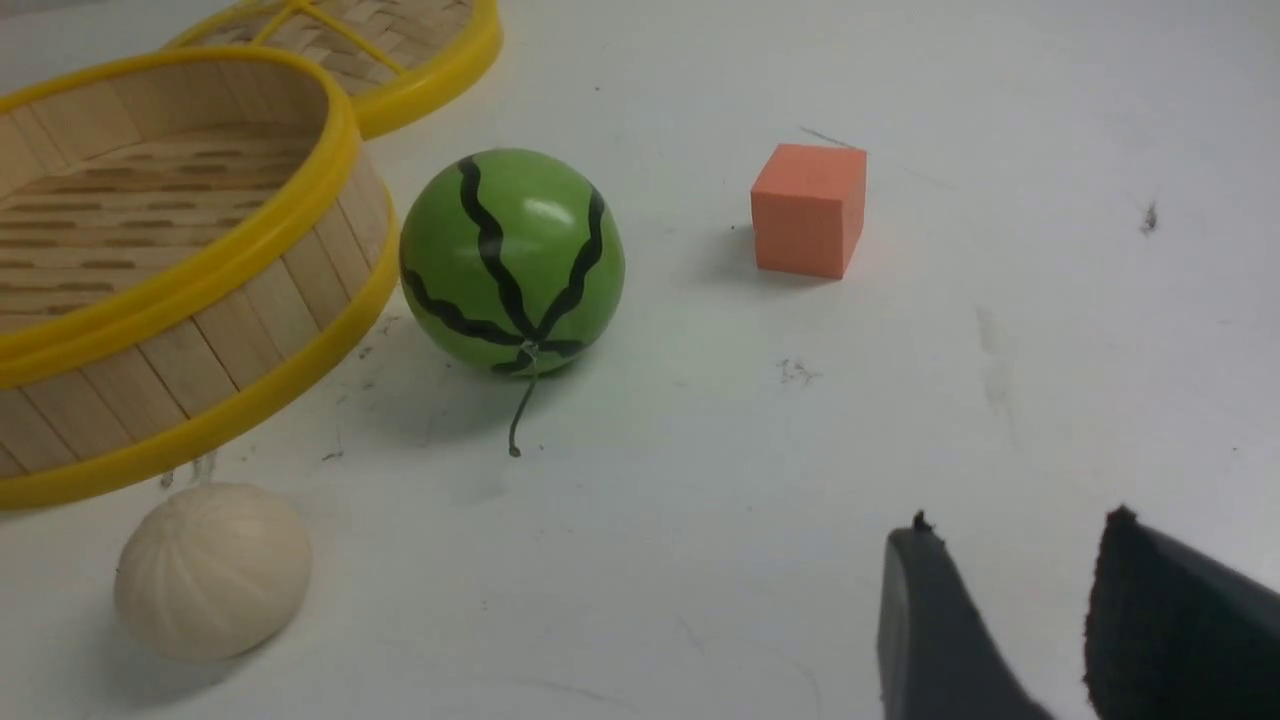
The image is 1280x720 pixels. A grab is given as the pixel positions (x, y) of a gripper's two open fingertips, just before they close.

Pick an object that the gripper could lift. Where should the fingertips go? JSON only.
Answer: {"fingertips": [[383, 302], [630, 206]]}

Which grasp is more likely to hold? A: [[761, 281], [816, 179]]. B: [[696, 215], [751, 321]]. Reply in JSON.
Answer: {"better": "A", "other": "slips"}

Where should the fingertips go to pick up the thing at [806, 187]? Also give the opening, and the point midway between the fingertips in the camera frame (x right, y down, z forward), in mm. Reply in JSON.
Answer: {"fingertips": [[742, 222], [887, 238]], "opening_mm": 58, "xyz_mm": [60, -57, 353]}

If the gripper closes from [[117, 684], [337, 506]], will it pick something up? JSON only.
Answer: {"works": true}

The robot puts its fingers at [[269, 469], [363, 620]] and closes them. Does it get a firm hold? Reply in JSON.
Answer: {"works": false, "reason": "slips"}

